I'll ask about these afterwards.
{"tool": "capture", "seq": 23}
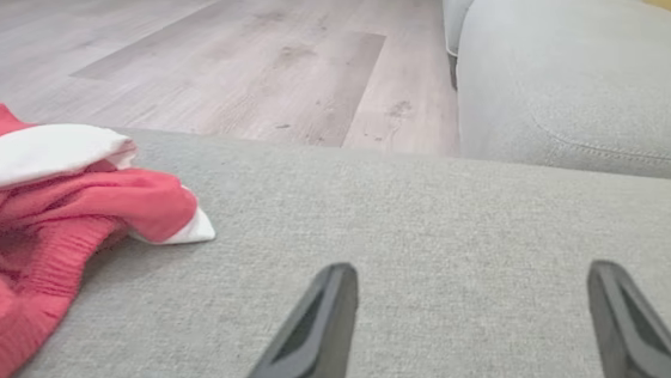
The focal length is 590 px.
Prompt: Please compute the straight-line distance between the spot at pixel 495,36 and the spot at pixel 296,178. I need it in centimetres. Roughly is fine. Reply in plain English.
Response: Straight-line distance, the spot at pixel 495,36 to the spot at pixel 296,178: 78 cm.

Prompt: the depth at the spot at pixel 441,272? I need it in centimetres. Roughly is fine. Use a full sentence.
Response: By my estimate, the spot at pixel 441,272 is 27 cm from the camera.

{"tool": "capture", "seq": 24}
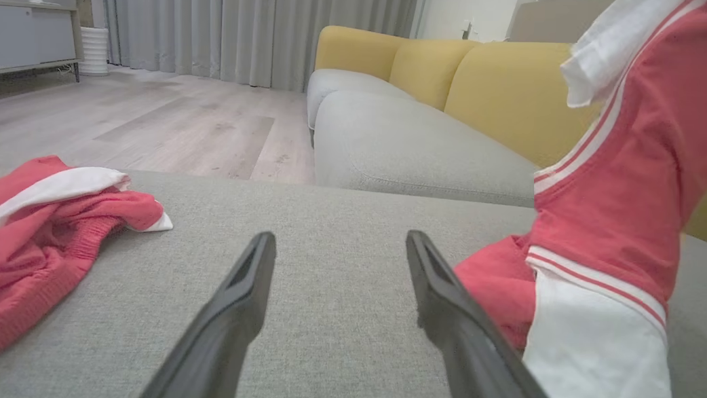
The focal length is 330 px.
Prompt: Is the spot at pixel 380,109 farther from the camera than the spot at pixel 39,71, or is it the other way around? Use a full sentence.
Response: Of the spot at pixel 380,109 and the spot at pixel 39,71, the more remote from the camera is the spot at pixel 39,71.

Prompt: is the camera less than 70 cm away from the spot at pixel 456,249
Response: yes

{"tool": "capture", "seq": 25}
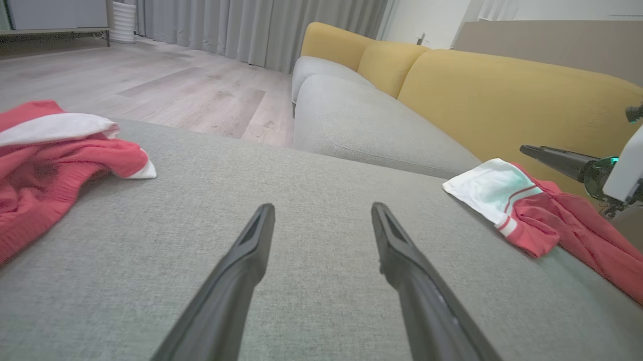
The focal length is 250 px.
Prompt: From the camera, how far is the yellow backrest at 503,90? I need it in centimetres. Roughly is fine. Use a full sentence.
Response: The z-distance from the camera to the yellow backrest at 503,90 is 81 cm.

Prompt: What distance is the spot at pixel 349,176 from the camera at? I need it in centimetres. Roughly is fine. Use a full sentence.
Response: The spot at pixel 349,176 appears at a camera distance of 34 cm.

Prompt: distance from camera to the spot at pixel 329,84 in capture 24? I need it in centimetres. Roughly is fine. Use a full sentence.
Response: Measured from the camera, the spot at pixel 329,84 in capture 24 is 184 cm away.

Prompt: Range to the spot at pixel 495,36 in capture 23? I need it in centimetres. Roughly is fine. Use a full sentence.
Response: The camera sees the spot at pixel 495,36 in capture 23 at a depth of 104 cm.

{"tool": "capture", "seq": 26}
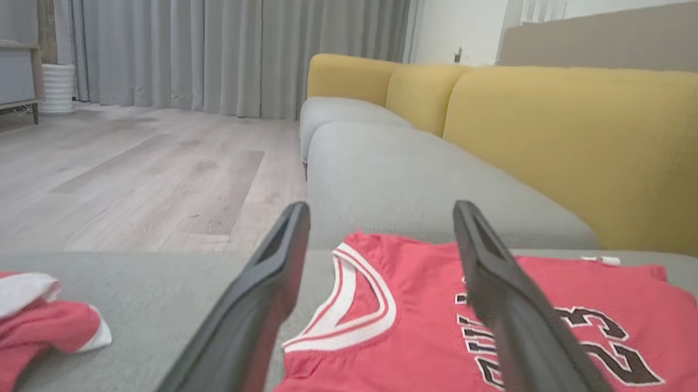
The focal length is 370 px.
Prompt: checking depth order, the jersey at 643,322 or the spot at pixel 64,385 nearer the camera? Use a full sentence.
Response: Out of the jersey at 643,322 and the spot at pixel 64,385, closest to the camera is the spot at pixel 64,385.

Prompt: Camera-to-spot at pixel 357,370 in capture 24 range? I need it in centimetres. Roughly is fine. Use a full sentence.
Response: The z-distance from the camera to the spot at pixel 357,370 in capture 24 is 19 cm.

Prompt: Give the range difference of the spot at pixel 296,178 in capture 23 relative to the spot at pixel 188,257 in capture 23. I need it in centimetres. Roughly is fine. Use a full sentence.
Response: The offset in depth of the spot at pixel 296,178 in capture 23 relative to the spot at pixel 188,257 in capture 23 is 9 cm.

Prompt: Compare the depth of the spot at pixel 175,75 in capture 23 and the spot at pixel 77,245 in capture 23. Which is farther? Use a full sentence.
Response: Of the pair the spot at pixel 175,75 in capture 23 and the spot at pixel 77,245 in capture 23, the one farther out is the spot at pixel 175,75 in capture 23.

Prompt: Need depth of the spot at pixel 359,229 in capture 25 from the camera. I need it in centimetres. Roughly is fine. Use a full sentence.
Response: The depth of the spot at pixel 359,229 in capture 25 is 24 cm.

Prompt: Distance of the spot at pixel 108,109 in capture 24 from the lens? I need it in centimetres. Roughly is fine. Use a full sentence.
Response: The z-distance from the camera to the spot at pixel 108,109 in capture 24 is 185 cm.

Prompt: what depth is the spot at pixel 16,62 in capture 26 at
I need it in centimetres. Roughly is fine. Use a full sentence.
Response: The spot at pixel 16,62 in capture 26 has a depth from the camera of 217 cm.

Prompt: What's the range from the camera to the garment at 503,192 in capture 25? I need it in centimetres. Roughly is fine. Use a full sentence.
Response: The camera's distance to the garment at 503,192 in capture 25 comes out to 36 cm.

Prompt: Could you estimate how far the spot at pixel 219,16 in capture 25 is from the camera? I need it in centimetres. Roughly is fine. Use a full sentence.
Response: Looking through the camera, the spot at pixel 219,16 in capture 25 is about 293 cm away.

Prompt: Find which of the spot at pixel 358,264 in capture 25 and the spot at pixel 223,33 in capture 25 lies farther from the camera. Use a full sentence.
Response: In terms of distance to the camera, between the spot at pixel 358,264 in capture 25 and the spot at pixel 223,33 in capture 25 the larger belongs to the spot at pixel 223,33 in capture 25.

